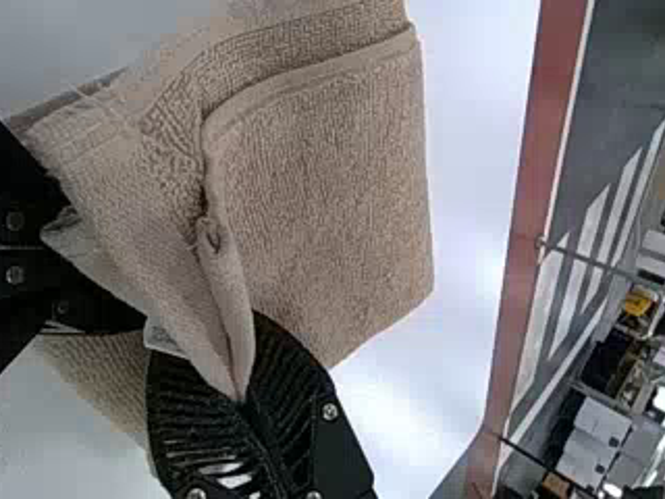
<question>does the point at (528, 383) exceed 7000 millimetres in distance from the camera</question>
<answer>No.</answer>
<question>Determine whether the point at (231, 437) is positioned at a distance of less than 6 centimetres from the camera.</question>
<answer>No.</answer>
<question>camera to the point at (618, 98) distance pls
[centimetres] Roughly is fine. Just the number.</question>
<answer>346</answer>
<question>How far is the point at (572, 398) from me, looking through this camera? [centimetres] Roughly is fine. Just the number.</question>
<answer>750</answer>
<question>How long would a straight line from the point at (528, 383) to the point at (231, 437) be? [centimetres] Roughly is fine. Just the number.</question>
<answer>569</answer>
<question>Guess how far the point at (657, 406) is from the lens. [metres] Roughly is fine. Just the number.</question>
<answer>7.35</answer>
